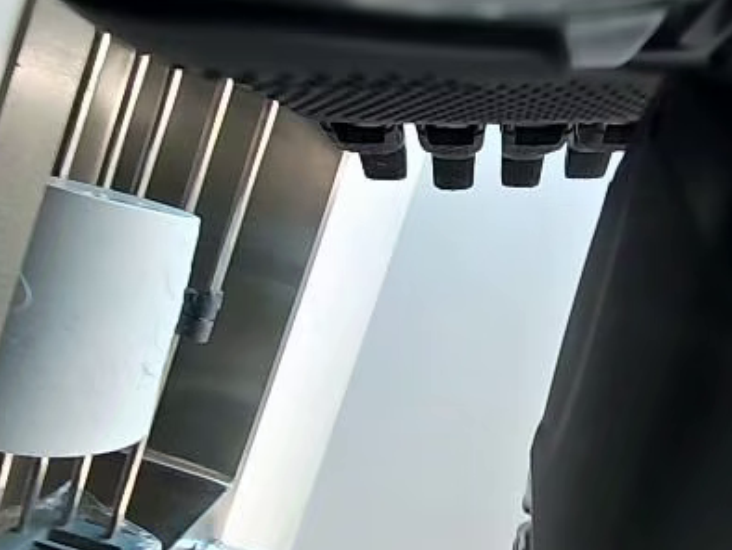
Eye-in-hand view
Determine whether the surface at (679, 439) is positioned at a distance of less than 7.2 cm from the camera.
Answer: yep
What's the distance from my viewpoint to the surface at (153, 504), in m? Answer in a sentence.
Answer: Along the camera's viewing axis, the surface at (153, 504) is 0.49 m out.
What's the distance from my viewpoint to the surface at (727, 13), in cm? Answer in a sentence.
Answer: The camera is separated from the surface at (727, 13) by 4 cm.
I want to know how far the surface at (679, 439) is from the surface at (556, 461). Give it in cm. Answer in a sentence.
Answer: distance from the surface at (679, 439) to the surface at (556, 461) is roughly 2 cm
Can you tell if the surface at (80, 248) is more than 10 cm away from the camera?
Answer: yep
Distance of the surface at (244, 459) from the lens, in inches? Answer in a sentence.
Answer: In this image, the depth of the surface at (244, 459) is roughly 21 in.
